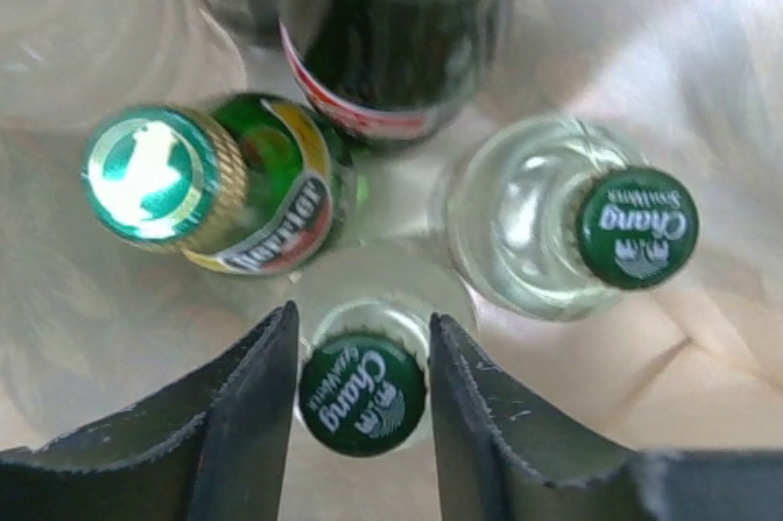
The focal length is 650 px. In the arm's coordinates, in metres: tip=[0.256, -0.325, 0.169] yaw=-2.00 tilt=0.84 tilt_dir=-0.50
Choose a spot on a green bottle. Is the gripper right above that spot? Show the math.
Green bottle: pixel (239, 183)
Going straight down, the gripper lands at: (363, 325)
Gap right in the image ≈ -0.025 m
Gap up in the image ≈ 0.031 m
Image right, in the arm's axes = (cos(yaw), sin(yaw)) = (cos(-2.00), sin(-2.00)) = (-0.416, -0.909)
Image up, in the arm's axes = (-sin(yaw), cos(yaw)) = (0.909, -0.416)
Move = gap right × image right + gap up × image up = -0.025 × (-0.416, -0.909) + 0.031 × (0.909, -0.416) = (0.039, 0.010) m
Goal = tip + move = (0.256, -0.325) + (0.039, 0.010) = (0.295, -0.315) m
Distance to move = √(0.039² + 0.010²) = 0.040 m
Lined up (within 0.02 m)? 0.040 ≥ 0.02, so no
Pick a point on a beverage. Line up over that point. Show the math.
Beverage: pixel (561, 219)
Going straight down, the gripper lands at: (363, 325)
Gap right in the image ≈ 0.045 m
Gap up in the image ≈ 0.025 m
Image right, in the arm's axes = (cos(yaw), sin(yaw)) = (cos(-2.00), sin(-2.00)) = (-0.416, -0.909)
Image up, in the arm's axes = (-sin(yaw), cos(yaw)) = (0.909, -0.416)
Move = gap right × image right + gap up × image up = 0.045 × (-0.416, -0.909) + 0.025 × (0.909, -0.416) = (0.004, -0.051) m
Goal = tip + move = (0.256, -0.325) + (0.004, -0.051) = (0.260, -0.376) m
Distance to move = √(0.004² + (-0.051)²) = 0.051 m
Lined up before moving (within 0.02 m)? 0.051 ≥ 0.02, so no
